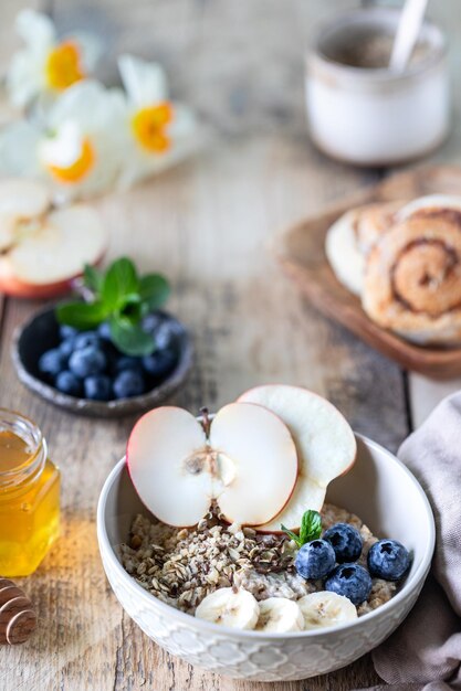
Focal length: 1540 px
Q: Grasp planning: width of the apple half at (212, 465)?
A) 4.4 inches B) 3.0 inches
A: B
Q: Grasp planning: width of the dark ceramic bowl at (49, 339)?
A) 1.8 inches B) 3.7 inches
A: B
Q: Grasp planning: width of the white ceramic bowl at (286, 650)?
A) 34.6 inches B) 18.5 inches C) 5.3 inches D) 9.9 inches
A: C
